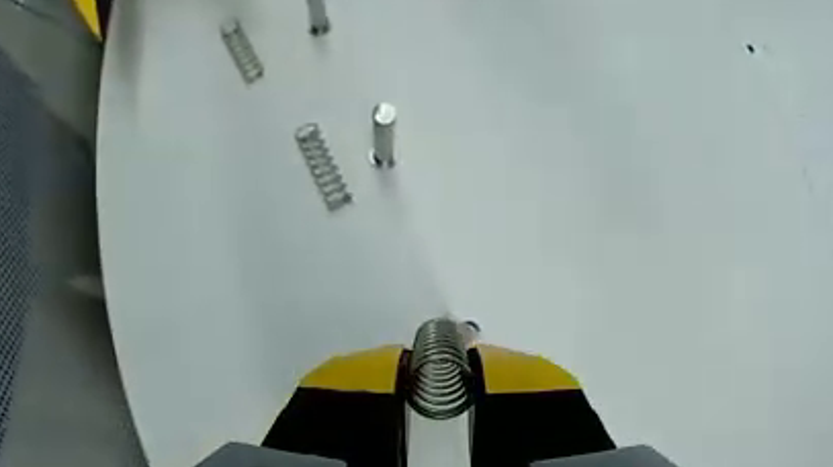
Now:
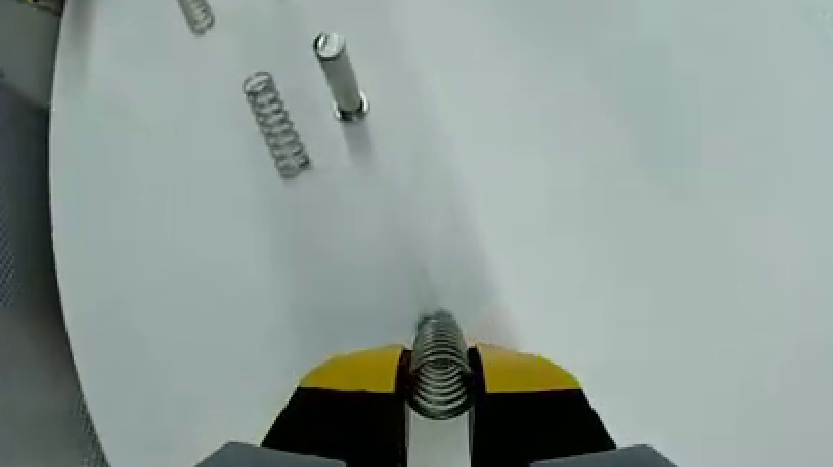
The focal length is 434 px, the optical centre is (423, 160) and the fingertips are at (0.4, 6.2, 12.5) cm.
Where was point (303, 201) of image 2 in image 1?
[341, 234]
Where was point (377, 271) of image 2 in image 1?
[401, 289]
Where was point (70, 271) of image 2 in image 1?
[117, 285]
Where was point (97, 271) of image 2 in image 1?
[147, 285]
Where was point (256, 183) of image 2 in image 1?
[298, 217]
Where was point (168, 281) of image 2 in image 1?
[219, 294]
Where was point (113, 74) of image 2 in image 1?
[165, 108]
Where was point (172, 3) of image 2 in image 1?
[223, 50]
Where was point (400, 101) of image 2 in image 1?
[421, 154]
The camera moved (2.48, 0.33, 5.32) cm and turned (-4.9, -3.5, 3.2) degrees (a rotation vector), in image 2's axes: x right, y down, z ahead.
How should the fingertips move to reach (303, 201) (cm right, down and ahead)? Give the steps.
Same point in image 1: (341, 234)
Lens distortion: small
Corrected for the turn = (341, 234) rotated by (4.9, 3.5, -3.2) degrees = (372, 199)
Parallax in x = 372 - 303 = 69 px
Pixels from centre = 372 - 423 = -51 px
Depth = (focal length * move right - pixels from centre * move ahead) / parallax = (434 * 2.48 - (-51) * 5.32) / 69 = (1076.32 - (-271.32)) / 69 = 1347.64 / 69 = 19.5 cm
Right of the camera ≈ -5.6 cm
Down from the camera ≈ 1.9 cm
From the fingertips = (right, down, depth) - fingertips = (-5.6, 1.9, 19.5) - (0.4, 6.2, 12.5) = (-6.0, -4.3, 7.0) cm
Between the fingers? no
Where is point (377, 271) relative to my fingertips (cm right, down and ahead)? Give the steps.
Same point in image 1: (401, 289)
Lens distortion: small
Corrected for the turn = (401, 289) rotated by (4.9, 3.5, -3.2) degrees = (434, 250)
Parallax in x = 434 - 377 = 57 px
Pixels from centre = 434 - 423 = 11 px
Depth = (focal length * move right - pixels from centre * move ahead) / parallax = (434 * 2.48 - 11 * 5.32) / 57 = (1076.32 - 58.52) / 57 = 1017.8 / 57 = 17.9 cm
Right of the camera = (x - centre x) * depth / focal length = (377 - 423) * 17.9 / 434 = -1.9 cm
Down from the camera = (y - centre y) * depth / focal length = (271 - 160) * 17.9 / 434 = 4.6 cm
From the fingertips = (right, down, depth) - fingertips = (-1.9, 4.6, 17.9) - (0.4, 6.2, 12.5) = (-2.3, -1.6, 5.4) cm
Between the fingers? no
